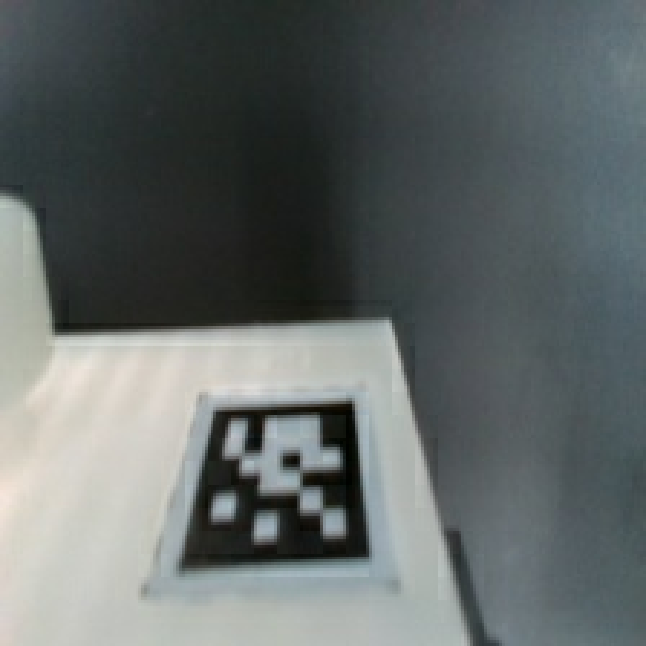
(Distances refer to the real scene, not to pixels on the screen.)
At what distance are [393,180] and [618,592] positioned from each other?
0.082m

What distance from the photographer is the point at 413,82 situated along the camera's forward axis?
8.6cm

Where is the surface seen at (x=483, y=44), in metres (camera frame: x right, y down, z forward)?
(0.029, -0.029, 0.085)

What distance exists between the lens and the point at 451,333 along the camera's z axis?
0.097 m

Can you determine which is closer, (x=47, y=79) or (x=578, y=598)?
(x=47, y=79)

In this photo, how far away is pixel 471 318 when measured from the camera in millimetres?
96

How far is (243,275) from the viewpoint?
9.2 centimetres

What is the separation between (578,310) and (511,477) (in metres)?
0.025

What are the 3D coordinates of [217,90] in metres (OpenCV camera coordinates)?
(-0.021, -0.024, 0.085)

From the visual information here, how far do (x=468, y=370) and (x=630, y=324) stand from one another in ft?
0.114

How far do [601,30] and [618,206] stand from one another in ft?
0.067

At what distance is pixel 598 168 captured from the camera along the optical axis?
0.091 metres

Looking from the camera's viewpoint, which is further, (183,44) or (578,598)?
(578,598)

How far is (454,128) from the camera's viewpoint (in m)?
0.088

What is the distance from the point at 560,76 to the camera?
3.42 inches

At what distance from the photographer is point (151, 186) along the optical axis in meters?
0.088

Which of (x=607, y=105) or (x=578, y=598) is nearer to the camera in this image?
(x=607, y=105)
